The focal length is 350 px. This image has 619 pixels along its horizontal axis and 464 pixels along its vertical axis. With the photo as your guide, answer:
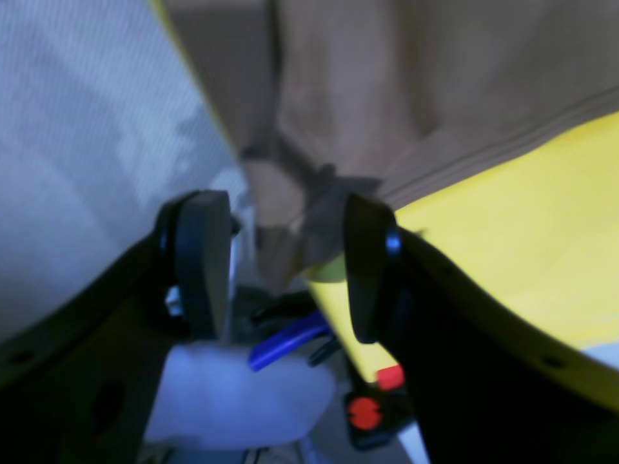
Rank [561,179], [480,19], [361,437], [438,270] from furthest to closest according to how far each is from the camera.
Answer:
[361,437], [561,179], [480,19], [438,270]

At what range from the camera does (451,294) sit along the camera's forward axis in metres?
0.07

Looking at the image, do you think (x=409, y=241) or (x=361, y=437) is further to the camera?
(x=361, y=437)

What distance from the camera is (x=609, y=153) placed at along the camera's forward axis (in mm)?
159

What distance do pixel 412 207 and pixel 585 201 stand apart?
0.08 m

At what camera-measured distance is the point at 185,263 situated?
8.5 centimetres

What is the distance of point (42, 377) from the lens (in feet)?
0.16

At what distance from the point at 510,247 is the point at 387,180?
0.09 meters

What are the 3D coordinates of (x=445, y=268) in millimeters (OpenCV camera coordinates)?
(31, 8, 83)

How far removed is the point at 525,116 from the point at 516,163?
2.4cm

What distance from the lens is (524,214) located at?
178 millimetres

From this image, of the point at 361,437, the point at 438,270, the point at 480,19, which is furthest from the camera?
the point at 361,437

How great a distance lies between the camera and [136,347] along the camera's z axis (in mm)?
75

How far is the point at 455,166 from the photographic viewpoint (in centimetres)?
15.3

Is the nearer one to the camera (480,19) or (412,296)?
(412,296)

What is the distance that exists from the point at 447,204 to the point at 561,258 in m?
0.09

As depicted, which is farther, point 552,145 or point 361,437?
point 361,437

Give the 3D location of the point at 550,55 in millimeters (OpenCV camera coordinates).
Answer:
(80, -59, 124)

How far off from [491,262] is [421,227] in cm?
5.3

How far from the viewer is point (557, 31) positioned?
0.12 m

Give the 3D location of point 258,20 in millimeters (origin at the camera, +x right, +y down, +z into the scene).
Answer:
(-16, -65, 107)

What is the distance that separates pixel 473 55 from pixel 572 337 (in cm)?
24.0

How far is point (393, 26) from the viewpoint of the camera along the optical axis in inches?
4.47
